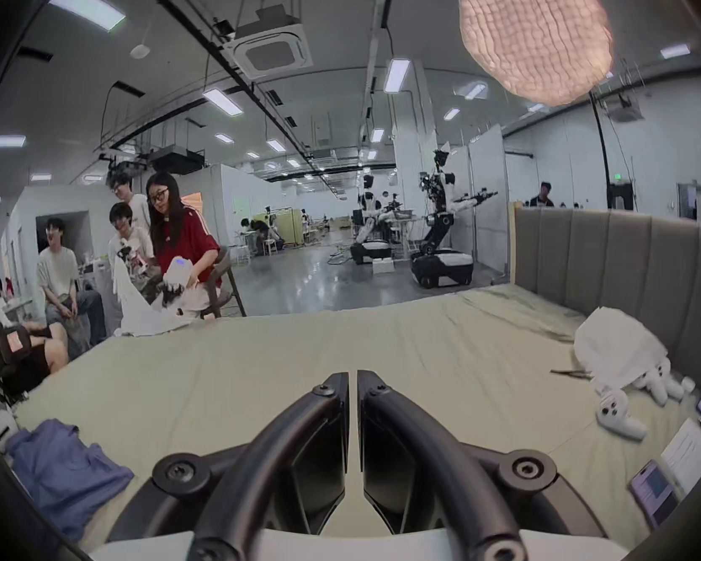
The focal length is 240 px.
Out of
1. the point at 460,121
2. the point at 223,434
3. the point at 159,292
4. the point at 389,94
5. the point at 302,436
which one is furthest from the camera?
the point at 460,121

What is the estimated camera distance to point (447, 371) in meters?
0.501

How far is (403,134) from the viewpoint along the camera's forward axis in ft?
17.211

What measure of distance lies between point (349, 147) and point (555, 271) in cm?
774.4

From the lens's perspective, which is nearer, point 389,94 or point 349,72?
point 349,72

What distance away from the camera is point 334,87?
197.01 inches

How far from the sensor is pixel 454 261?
2415mm

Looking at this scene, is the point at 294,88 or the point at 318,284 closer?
the point at 318,284

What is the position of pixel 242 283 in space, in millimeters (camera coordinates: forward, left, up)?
(3956, 1904, -60)

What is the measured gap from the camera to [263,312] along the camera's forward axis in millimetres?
2548

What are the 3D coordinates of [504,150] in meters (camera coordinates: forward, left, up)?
(1.973, -1.658, 1.389)

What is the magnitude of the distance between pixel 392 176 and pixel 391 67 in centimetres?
386.3

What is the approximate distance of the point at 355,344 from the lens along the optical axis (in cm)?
67.9

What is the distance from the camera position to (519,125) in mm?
5320

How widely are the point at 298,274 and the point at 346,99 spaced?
5174 millimetres

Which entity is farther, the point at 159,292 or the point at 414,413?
the point at 159,292

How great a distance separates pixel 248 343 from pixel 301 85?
6.824m

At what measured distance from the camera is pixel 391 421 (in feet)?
0.227

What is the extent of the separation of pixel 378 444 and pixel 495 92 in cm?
871.5

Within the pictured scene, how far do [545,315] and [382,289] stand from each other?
7.130ft

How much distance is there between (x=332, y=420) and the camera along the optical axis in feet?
0.256

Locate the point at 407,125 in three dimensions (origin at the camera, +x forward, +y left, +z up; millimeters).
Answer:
(5157, -1442, 3942)

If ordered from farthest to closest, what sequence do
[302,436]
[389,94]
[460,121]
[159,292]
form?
[460,121] > [389,94] > [159,292] > [302,436]
